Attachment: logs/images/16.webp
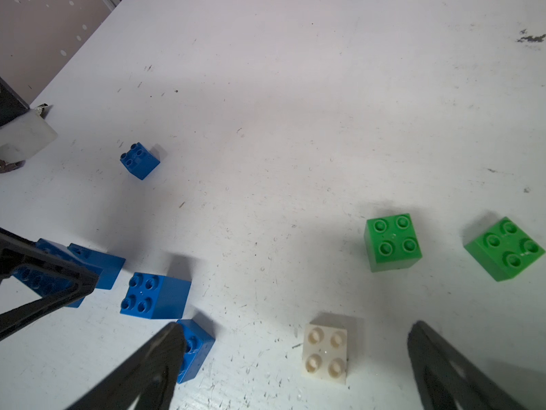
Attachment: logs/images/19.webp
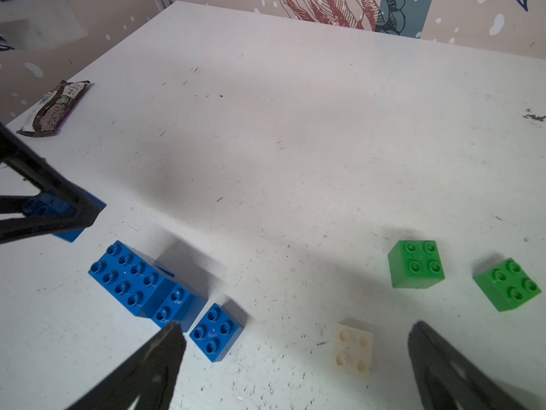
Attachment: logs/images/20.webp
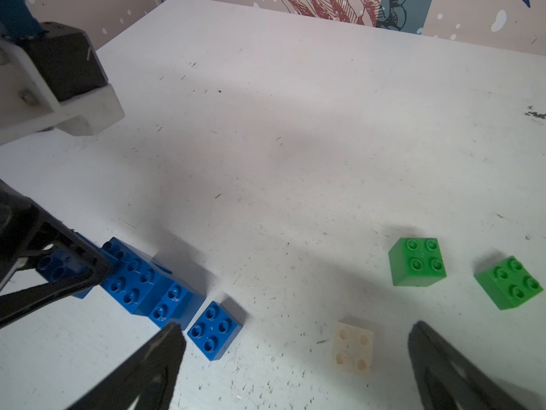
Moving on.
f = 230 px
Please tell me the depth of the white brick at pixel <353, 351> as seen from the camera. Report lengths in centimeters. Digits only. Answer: 18.2
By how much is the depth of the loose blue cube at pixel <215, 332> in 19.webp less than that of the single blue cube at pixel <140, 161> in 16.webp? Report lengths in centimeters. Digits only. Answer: 8.5
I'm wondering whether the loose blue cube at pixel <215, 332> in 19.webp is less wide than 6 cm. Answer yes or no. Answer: yes
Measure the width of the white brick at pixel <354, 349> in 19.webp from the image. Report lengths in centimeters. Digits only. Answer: 3.2
